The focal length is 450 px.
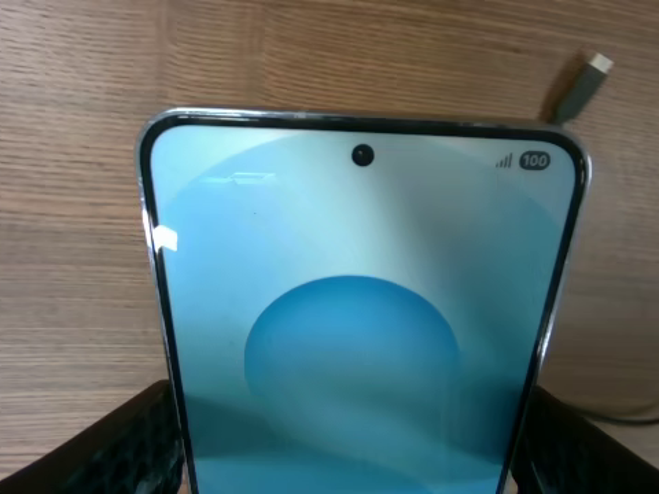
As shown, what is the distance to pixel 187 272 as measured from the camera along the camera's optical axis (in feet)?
0.251

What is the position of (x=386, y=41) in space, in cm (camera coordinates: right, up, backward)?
(2.4, 8.7, -18.8)

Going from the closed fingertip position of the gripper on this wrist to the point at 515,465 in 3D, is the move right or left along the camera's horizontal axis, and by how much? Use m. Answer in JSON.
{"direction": "right", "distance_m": 0.035}

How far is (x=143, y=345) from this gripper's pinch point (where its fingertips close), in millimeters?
156

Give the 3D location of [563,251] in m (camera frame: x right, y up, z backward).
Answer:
(0.039, -0.001, -0.072)

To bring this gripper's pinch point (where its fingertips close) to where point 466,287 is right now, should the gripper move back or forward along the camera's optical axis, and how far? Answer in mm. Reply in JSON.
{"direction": "back", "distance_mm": 20}

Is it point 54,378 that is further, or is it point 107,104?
point 54,378

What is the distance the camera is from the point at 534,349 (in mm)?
79

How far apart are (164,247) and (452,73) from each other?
0.164 meters

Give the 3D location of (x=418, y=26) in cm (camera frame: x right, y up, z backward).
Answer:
(3.8, 9.4, -18.7)

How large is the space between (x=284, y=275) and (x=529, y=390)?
0.168ft

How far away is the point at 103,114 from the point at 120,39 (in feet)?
0.100

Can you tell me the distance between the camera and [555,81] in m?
0.200

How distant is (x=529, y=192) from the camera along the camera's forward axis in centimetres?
6.8

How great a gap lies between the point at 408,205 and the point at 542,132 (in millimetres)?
23

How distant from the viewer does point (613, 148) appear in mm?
212

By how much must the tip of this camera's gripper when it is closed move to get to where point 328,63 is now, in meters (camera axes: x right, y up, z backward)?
(-0.004, 0.111, -0.093)

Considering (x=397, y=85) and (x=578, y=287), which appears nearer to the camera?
(x=397, y=85)

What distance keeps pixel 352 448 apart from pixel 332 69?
6.02 inches

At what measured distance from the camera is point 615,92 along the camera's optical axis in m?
0.204

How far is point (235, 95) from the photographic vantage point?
0.189 metres

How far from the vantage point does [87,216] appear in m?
0.198

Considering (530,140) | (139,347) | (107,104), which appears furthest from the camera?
(139,347)

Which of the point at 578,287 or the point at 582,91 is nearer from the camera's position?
the point at 582,91

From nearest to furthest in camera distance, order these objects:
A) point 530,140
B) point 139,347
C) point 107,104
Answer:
point 530,140 < point 107,104 < point 139,347

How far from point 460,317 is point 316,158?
0.121 ft

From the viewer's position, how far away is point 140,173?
0.071 metres
